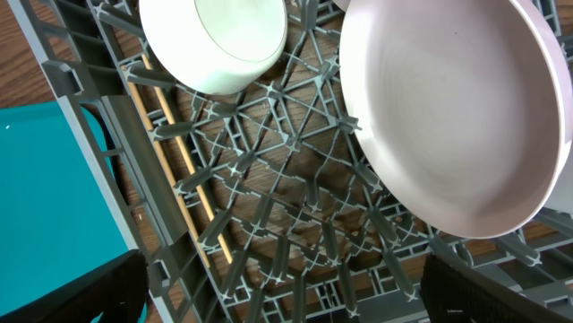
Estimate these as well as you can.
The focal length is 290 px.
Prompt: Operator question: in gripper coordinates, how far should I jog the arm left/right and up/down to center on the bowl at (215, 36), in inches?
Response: Move the gripper 1.9 in to the left and 2.6 in up.

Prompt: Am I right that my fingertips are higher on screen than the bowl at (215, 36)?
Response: No.

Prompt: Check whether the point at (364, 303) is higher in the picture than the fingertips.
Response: No.

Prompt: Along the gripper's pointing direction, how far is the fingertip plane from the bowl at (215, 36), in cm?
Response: Approx. 14.9 cm.

